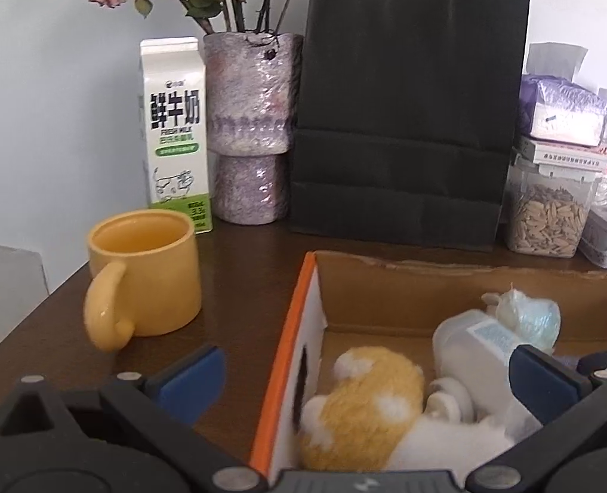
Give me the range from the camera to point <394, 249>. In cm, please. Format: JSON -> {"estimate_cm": 52.3}
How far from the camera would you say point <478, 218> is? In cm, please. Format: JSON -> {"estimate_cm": 50.4}
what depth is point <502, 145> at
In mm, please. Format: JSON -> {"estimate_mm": 465}
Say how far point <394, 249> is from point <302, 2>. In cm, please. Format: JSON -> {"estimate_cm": 34.4}
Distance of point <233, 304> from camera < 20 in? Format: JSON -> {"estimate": true}
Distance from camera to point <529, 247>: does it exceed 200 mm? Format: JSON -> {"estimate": true}
